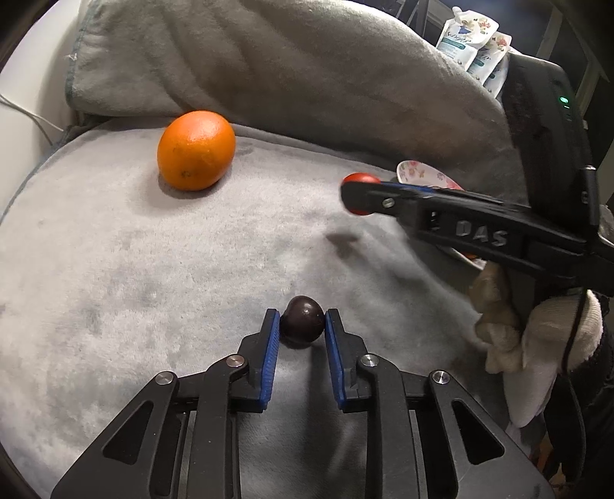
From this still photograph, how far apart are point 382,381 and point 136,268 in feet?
0.467

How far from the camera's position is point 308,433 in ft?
0.304

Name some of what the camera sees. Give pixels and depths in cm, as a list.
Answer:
- large orange (196, 151): 13.9 cm
- small dark plum (302, 319): 11.3 cm
- grey cushion (115, 250): 11.9 cm

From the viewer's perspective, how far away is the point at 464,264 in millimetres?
222

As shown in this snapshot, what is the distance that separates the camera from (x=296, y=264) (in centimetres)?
15.8

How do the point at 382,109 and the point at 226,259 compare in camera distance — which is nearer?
the point at 226,259

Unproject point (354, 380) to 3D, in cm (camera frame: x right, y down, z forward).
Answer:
(1.7, 4.2, 6.9)

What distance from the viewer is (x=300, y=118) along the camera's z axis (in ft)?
0.781

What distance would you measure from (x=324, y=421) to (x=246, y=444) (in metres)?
0.041

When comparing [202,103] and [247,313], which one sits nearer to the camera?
[247,313]

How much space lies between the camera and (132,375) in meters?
0.083

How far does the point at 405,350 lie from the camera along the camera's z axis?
139 millimetres

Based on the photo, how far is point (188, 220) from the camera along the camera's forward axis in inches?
5.99

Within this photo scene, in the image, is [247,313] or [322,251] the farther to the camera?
[322,251]

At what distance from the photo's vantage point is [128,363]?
0.281 ft

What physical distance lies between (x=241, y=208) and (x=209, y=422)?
15.2cm

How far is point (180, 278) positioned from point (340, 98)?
23.4 centimetres

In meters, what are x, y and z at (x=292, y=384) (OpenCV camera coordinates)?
(-0.005, 0.067, 0.109)
